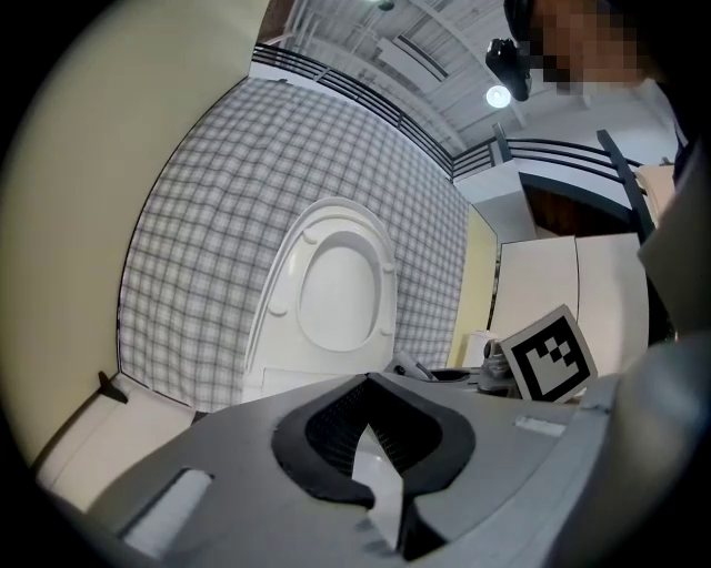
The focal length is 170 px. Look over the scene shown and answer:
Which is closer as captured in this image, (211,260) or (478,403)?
(478,403)

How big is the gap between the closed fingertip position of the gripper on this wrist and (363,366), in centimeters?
36.3

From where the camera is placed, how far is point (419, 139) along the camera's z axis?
2153 millimetres

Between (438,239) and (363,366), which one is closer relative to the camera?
(363,366)

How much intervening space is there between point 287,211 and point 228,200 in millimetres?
245

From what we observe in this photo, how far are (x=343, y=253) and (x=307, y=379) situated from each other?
0.359m

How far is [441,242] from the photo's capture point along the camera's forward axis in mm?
1046

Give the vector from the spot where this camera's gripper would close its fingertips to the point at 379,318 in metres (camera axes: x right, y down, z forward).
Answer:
(0.055, 0.045, 0.362)

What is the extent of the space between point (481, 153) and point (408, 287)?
317.6 centimetres

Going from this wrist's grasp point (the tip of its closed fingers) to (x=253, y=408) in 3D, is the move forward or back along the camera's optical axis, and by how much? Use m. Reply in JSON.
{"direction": "back", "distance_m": 0.051}

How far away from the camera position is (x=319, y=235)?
1.329 ft

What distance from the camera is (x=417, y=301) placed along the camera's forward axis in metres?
0.934

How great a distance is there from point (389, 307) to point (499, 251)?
2016 mm

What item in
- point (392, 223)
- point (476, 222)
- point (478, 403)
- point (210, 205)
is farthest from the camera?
point (476, 222)

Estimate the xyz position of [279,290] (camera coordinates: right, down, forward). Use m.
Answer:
(-0.171, 0.012, 0.348)

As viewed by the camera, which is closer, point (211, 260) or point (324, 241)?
point (324, 241)

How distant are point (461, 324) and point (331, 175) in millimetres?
1359

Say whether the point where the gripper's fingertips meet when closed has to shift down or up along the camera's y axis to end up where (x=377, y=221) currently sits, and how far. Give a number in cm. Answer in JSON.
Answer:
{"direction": "up", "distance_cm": 27.1}

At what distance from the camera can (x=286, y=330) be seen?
344 mm

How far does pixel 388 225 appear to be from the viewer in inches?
32.07

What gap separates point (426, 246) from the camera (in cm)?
96.2

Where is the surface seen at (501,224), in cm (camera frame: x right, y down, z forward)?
(222.1, -93.0, 202.7)

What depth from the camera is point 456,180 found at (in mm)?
2412

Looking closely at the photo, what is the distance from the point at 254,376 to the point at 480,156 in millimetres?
3771

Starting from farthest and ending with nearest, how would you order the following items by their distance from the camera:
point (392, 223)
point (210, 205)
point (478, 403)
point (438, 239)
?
point (438, 239)
point (392, 223)
point (210, 205)
point (478, 403)

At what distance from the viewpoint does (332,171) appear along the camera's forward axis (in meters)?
0.675

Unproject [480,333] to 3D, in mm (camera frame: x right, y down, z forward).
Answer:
(914, 363, 1055)
